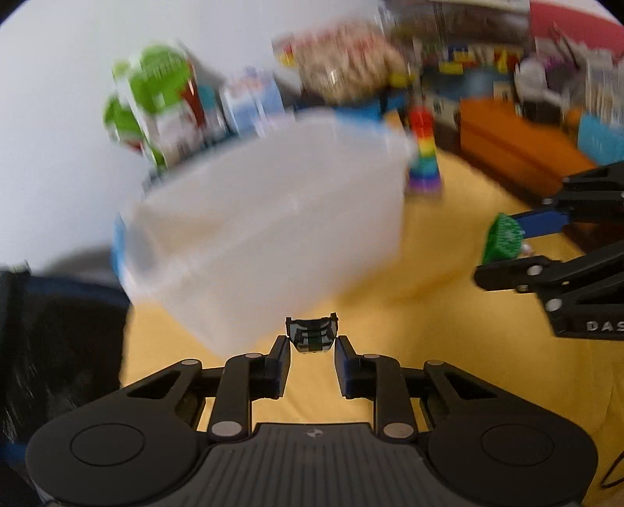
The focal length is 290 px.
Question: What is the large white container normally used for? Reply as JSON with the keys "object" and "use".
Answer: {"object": "large white container", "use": "storing or carrying things"}

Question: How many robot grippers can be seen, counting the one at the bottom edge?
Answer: There are two robot grippers in view.

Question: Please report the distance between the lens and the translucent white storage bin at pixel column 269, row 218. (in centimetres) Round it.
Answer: 19 cm.

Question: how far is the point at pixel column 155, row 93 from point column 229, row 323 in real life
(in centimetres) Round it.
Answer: 46 cm.

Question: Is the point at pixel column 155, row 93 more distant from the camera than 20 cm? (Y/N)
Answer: Y.

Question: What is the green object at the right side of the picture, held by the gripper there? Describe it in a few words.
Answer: A small, round green object

